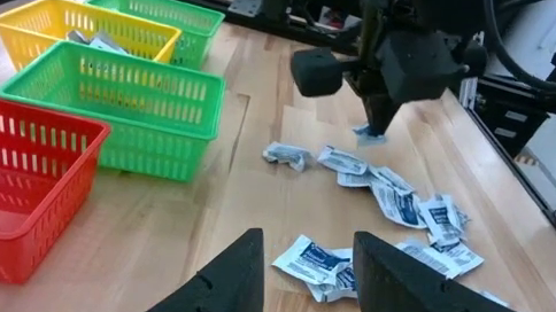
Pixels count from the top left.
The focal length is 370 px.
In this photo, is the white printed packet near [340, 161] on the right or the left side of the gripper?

right

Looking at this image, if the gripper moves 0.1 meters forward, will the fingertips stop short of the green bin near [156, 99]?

Yes

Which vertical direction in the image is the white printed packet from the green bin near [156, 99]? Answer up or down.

down

